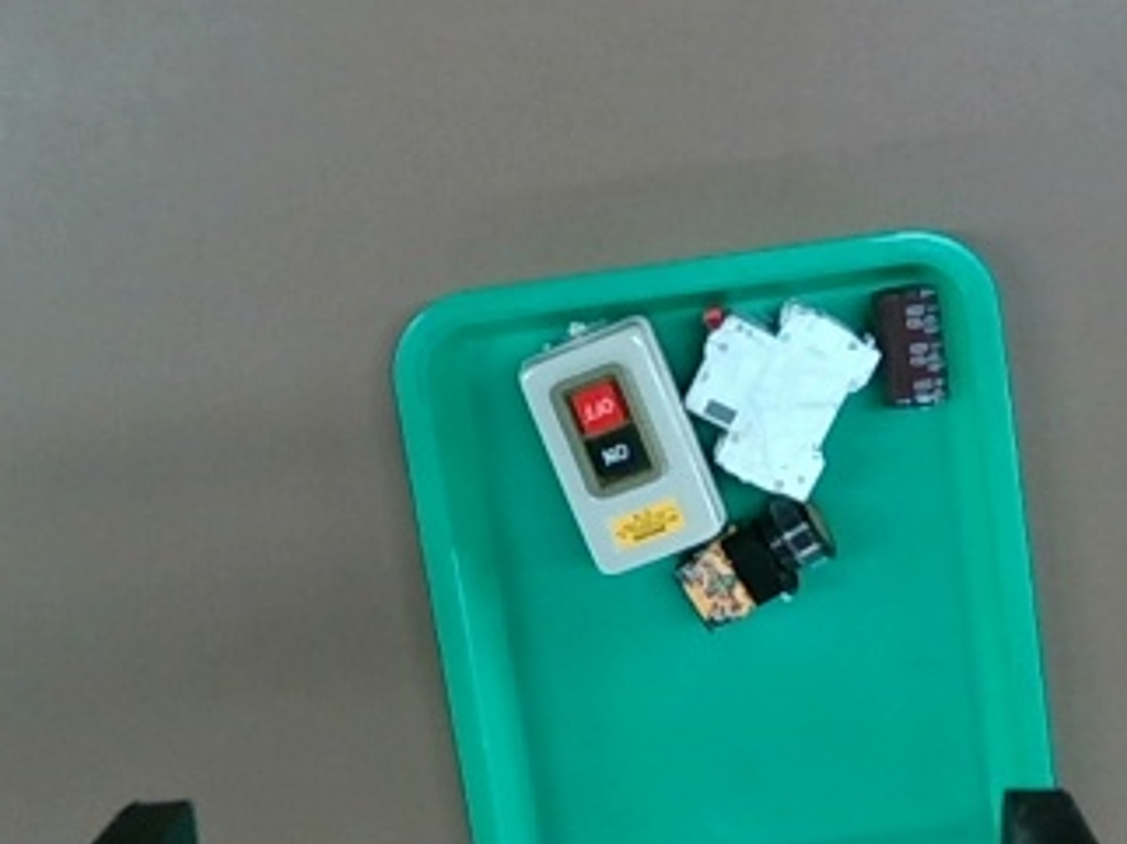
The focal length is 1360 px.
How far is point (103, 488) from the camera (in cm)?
62.7
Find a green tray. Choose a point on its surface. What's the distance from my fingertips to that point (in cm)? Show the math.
Where the fingertips would meet: at (608, 822), depth ≈ 16.4 cm
Green tray: at (757, 800), depth ≈ 63.7 cm
Ahead = object depth − fingertip depth = 63.7 − 16.4 = 47.3 cm
Right of the fingertips ≈ 4.0 cm
Down from the fingertips ≈ 16.9 cm
Total distance = √(ahead² + right² + down²) = √(47.3² + 4.0² + 16.9²) = 50.4 cm
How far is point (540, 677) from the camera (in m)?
0.631
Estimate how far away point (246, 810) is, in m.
0.647
